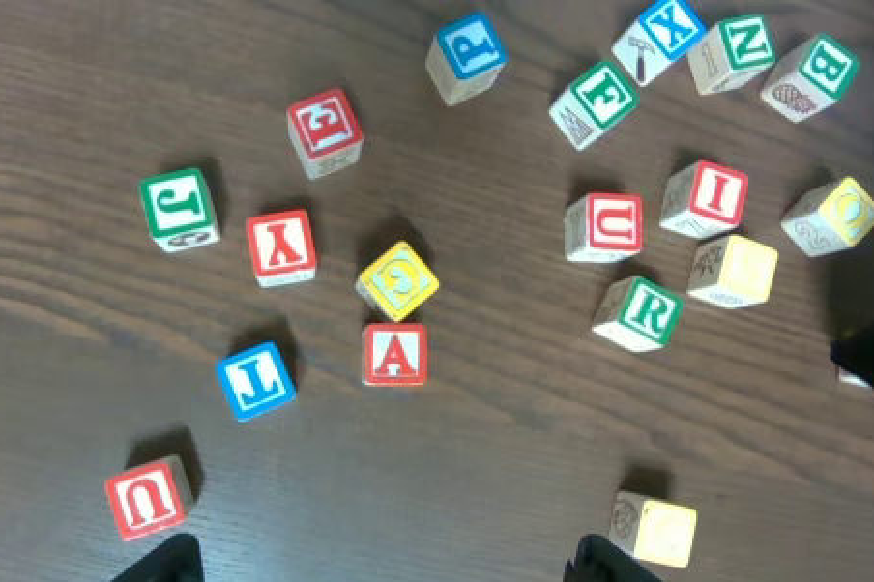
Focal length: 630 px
Starting at the yellow block @ (401, 283) in the picture, which horizontal direction leads toward the blue block @ (254, 378), left or right?
=> left
Suppose a coordinate system puts the yellow block @ (401, 283) at a higher x than the blue block @ (254, 378). Toward which image side, right or left, does x increase?
=> right
